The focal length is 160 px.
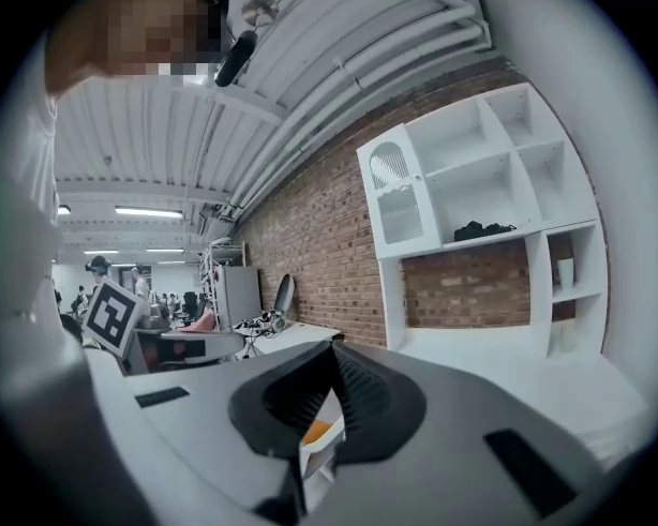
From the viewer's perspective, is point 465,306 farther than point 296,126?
No

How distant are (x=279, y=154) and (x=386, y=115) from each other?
44.25 inches

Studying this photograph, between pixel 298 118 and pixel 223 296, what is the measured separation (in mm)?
2283

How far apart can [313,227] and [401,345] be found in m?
1.259

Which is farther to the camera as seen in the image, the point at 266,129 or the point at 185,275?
the point at 185,275

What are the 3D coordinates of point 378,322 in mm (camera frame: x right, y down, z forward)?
(364, 441, 1124)

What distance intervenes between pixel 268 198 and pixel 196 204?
6.138 ft

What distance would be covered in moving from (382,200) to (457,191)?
0.427m

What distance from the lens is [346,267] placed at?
1.316 m

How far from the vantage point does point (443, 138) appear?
26.27 inches

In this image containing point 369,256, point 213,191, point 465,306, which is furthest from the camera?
point 213,191

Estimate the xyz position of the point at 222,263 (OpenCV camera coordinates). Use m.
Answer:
(-2.026, 0.004, 2.780)

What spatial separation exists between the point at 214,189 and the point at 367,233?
2.881m

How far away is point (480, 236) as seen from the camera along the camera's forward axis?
57.4cm

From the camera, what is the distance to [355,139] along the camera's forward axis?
1218 millimetres

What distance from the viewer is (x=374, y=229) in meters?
0.782

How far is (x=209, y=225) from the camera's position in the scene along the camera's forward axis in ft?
10.421

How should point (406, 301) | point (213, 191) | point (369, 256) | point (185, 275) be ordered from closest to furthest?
1. point (406, 301)
2. point (369, 256)
3. point (213, 191)
4. point (185, 275)

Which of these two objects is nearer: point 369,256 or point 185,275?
point 369,256

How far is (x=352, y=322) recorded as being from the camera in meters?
1.289

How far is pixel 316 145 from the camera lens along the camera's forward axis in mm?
1496

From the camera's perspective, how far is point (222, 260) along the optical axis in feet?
8.998

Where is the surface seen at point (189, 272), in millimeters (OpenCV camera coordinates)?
(-4135, 295, 3960)
